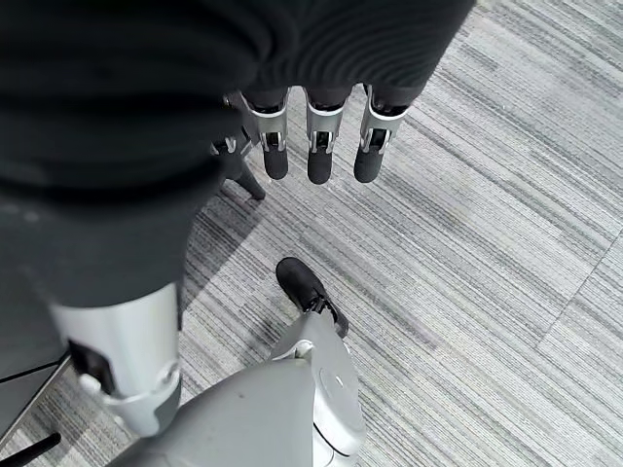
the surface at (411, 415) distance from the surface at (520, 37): 78.7 centimetres
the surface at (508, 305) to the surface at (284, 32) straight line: 65.0 centimetres
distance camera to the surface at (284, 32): 6.1 centimetres
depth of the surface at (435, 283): 58.0 centimetres
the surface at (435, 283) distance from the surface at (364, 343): 17.6 centimetres
